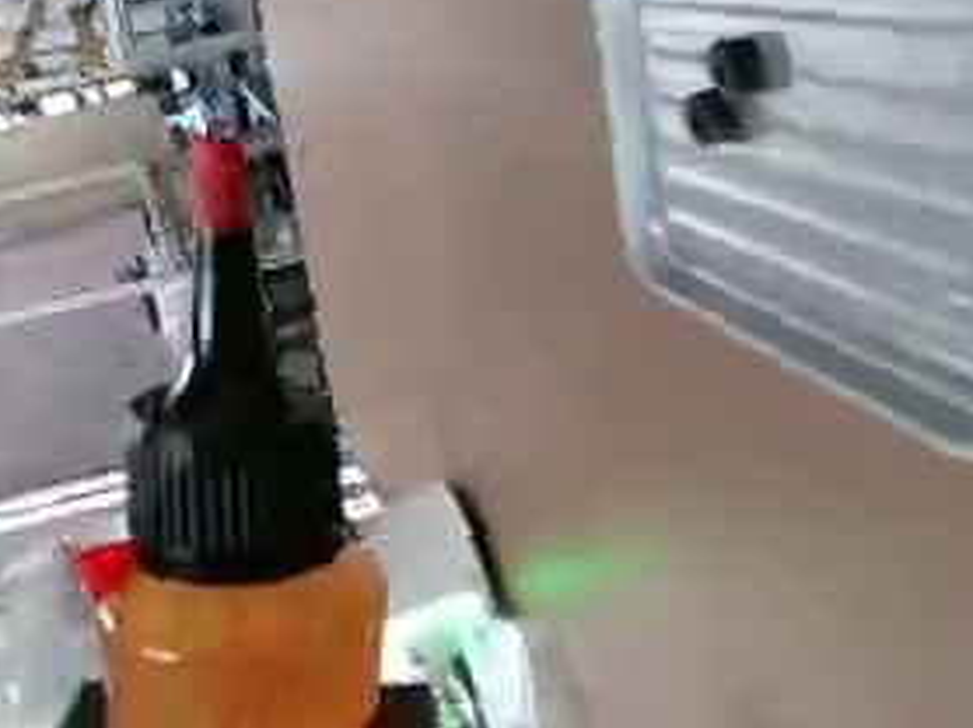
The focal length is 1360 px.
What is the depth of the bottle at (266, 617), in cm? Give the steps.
Real span ≈ 2.8 cm
Edge pixels: (103, 617), (383, 617)
Span in pixels = 383 − 103 = 280 px
Distance = focal length × real span ÷ span in pixels = 1360 × 2.8 ÷ 280 = 13.6 cm
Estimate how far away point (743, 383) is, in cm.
56.0
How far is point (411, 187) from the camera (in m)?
1.046
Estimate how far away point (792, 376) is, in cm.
51.8
